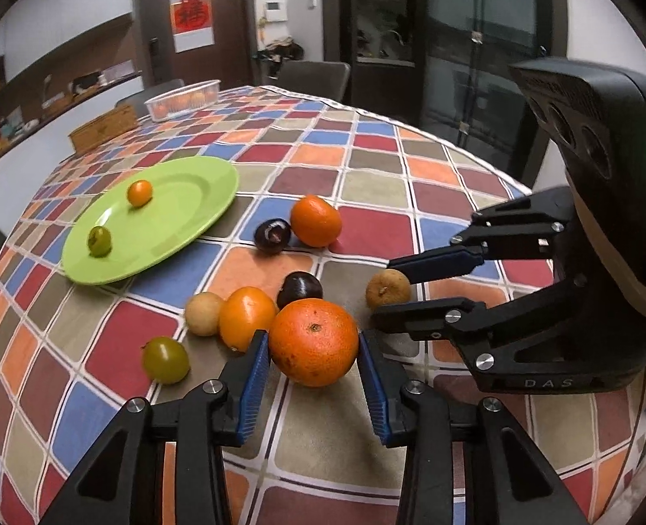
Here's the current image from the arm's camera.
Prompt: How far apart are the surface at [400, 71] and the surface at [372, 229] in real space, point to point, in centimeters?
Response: Approximately 246.8 cm.

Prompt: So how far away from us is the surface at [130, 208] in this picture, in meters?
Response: Approximately 0.255 m.

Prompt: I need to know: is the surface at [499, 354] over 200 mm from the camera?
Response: Nope.

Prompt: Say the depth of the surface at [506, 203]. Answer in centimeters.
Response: Approximately 13.5 cm.

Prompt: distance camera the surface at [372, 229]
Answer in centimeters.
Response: Approximately 22.5 cm.

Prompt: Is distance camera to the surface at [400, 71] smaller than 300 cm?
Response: Yep.

